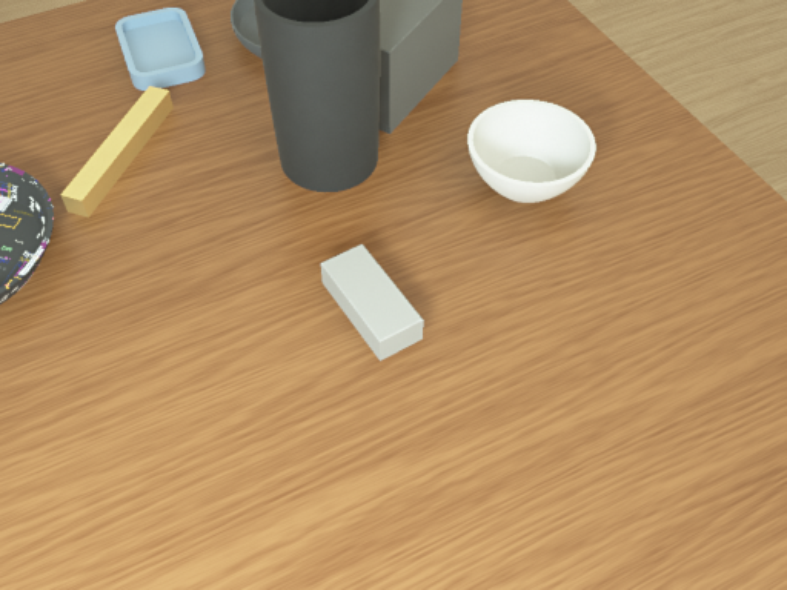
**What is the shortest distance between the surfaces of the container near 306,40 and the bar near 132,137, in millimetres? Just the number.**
92

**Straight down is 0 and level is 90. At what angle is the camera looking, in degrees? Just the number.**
38

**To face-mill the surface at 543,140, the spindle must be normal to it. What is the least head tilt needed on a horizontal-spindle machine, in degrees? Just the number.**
35

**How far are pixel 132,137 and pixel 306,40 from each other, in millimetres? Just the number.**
171

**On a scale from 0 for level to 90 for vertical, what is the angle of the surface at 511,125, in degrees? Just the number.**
63

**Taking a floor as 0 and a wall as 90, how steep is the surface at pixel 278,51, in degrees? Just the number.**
89

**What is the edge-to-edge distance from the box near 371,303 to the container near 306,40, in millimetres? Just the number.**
65

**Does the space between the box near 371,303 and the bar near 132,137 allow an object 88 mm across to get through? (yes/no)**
yes

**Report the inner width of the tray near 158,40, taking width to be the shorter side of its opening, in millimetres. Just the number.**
45

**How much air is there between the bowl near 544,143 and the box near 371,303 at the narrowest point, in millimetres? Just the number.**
88

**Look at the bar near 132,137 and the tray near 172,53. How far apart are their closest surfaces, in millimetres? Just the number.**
15

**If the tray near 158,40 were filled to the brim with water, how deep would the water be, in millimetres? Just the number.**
8

